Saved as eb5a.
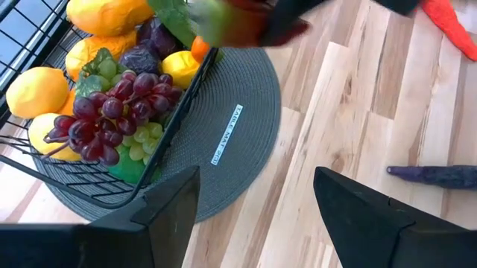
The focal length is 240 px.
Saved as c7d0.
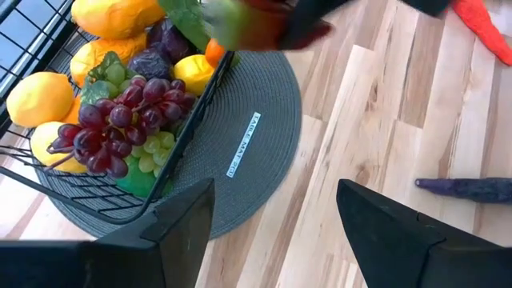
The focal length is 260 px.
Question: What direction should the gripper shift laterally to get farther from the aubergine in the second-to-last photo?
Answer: Left.

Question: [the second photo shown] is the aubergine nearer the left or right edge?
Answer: Right.

